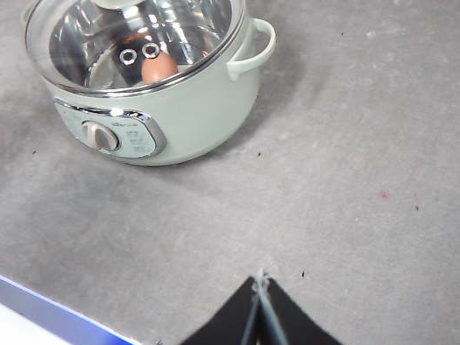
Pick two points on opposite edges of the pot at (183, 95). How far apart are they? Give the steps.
True size ≈ 21.9 cm
Edges: (46, 82), (258, 82)
Apparent size = 258 − 46 = 212 px
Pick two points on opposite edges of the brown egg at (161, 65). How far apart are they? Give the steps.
True size ≈ 4.4 cm
Edges: (142, 74), (174, 60)
Apparent size = √((174 − 142)² + (74 − 60)²) = 35 px
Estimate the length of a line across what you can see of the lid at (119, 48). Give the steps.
True size ≈ 20.8 cm
Edges: (27, 48), (222, 48)
Apparent size = 222 − 27 = 195 px
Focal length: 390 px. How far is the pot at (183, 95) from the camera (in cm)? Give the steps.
Depth = focal length × true size / apparent size = 390 × 21.9 / 212 = 40.3 cm
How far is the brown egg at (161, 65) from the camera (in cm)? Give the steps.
Depth = focal length × true size / apparent size = 390 × 4.4 / 35 = 49.0 cm
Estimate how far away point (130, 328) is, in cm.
40.3
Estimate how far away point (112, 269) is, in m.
0.435
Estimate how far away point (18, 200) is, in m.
0.486
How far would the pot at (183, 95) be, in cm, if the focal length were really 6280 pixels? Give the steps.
Depth = focal length × true size / apparent size = 6280 × 21.9 / 212 = 648.7 cm
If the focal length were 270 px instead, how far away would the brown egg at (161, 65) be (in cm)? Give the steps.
Depth = focal length × true size / apparent size = 270 × 4.4 / 35 = 33.9 cm
